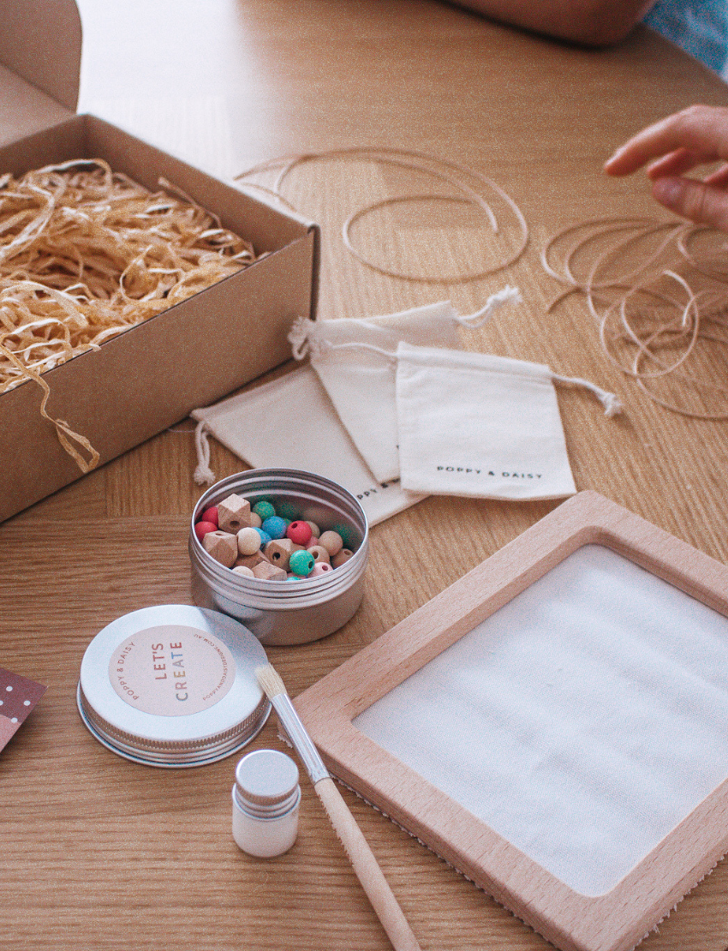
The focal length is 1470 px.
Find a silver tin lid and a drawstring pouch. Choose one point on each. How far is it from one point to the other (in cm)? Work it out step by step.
Silver tin lid: pixel (172, 686), depth ≈ 54.2 cm
Drawstring pouch: pixel (294, 439), depth ≈ 67.1 cm
Gap in the image plane ≈ 10.2 cm
Depth gap = 67.1 - 54.2 = 12.9 cm
Total distance = √(gap in the image plane² + depth gap²) = √(10.2² + 12.9²) = 16.4 cm
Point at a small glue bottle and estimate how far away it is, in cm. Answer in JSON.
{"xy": [265, 803], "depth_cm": 49.7}
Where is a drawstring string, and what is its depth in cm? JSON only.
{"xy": [594, 389], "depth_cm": 71.6}
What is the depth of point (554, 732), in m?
0.56
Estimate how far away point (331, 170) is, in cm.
85.5
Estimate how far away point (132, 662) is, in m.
0.55
